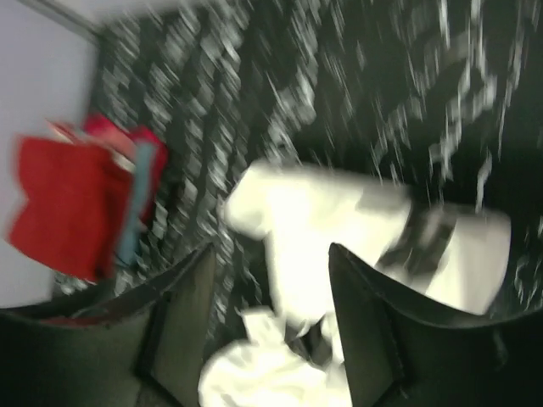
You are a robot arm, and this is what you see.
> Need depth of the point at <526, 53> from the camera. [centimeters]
Approx. 35.6 cm.
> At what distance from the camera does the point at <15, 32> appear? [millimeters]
Approx. 629 mm.
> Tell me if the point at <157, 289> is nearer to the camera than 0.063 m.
No.
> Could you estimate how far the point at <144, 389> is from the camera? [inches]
Approx. 2.7 in.
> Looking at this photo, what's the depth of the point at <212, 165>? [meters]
Approx. 0.541 m.
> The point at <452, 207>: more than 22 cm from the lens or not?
Yes.
